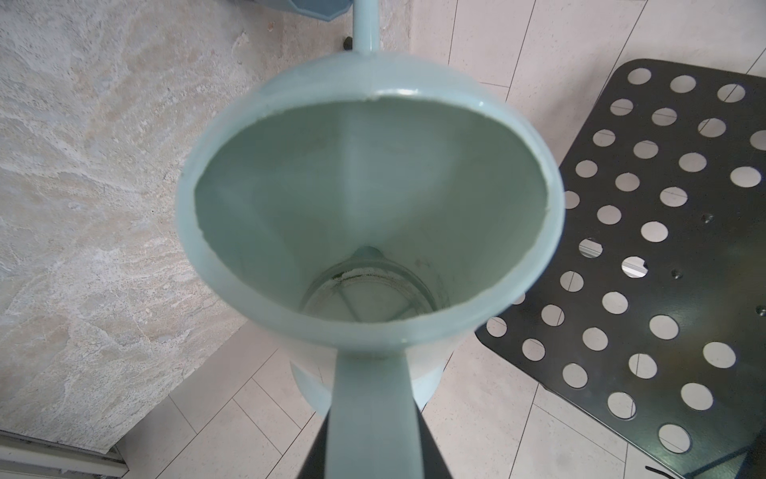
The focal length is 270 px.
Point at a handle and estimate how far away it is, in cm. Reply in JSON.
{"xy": [373, 434], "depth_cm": 5.3}
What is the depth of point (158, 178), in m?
0.270
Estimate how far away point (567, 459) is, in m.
0.365
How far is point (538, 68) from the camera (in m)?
0.440
